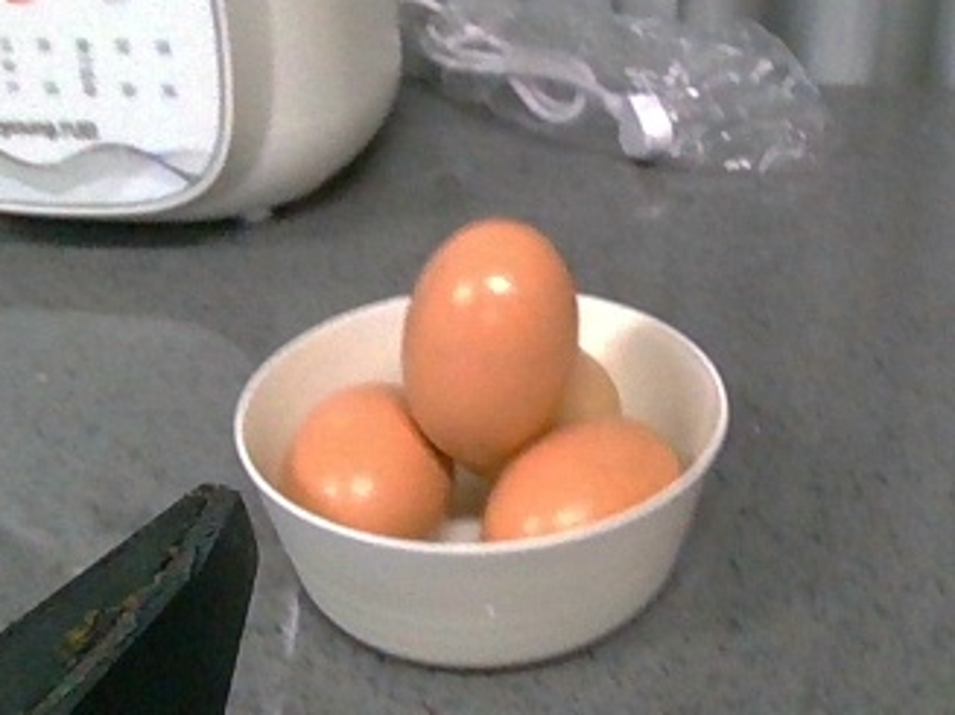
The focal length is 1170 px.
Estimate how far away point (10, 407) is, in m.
0.369
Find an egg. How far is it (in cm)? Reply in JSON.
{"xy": [489, 322], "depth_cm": 27.1}
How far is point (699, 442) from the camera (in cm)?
29.0
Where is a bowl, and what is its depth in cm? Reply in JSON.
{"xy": [451, 599], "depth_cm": 24.6}
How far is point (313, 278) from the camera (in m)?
0.460
